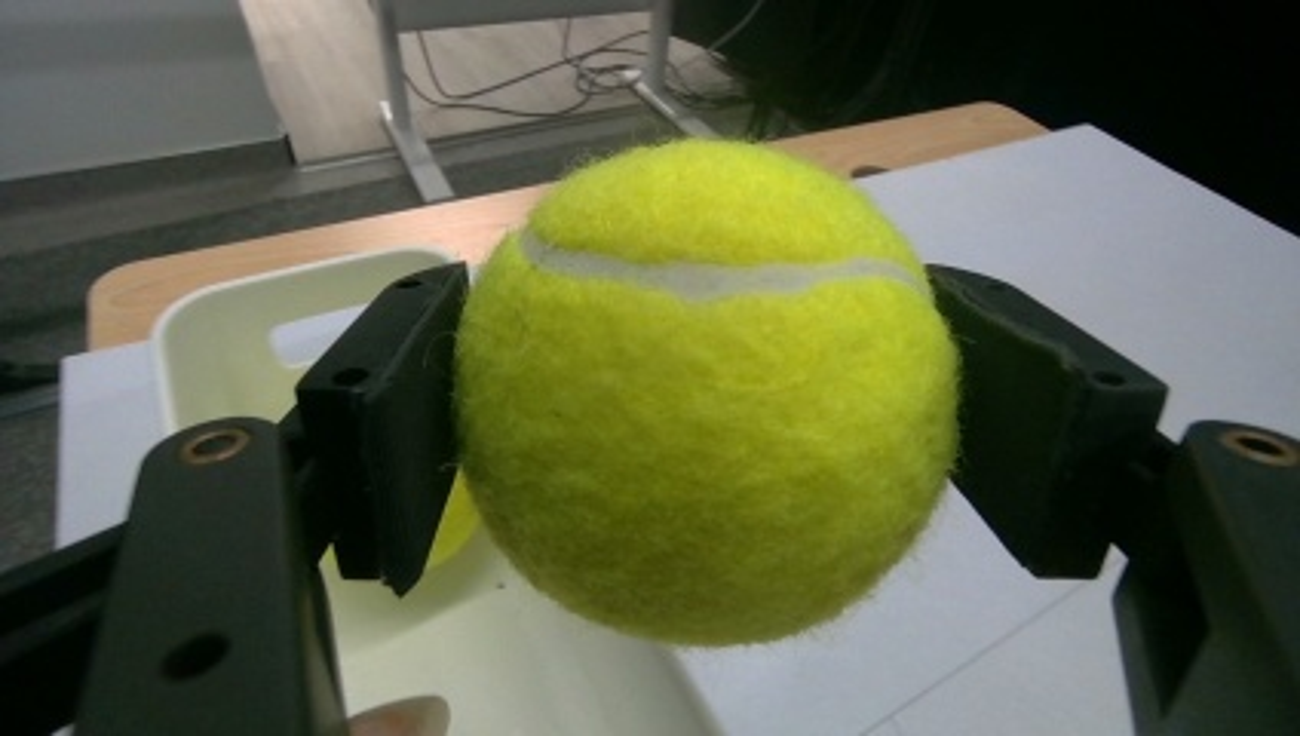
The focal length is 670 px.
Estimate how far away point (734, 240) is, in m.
0.064
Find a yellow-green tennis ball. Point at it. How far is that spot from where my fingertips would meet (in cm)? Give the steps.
Where the fingertips would meet: at (679, 339), depth: about 10.8 cm
Yellow-green tennis ball: at (706, 354), depth: about 6.0 cm
Ahead = object depth - fingertip depth = 6.0 - 10.8 = -4.8 cm
Right of the fingertips: about 0.0 cm
Down from the fingertips: about 0.3 cm
Straight-line distance = sqrt(ahead^2 + right^2 + down^2) = sqrt((-4.8)^2 + 0.0^2 + 0.3^2) = 4.8 cm
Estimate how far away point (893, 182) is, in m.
0.512
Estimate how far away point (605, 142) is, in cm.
189.0
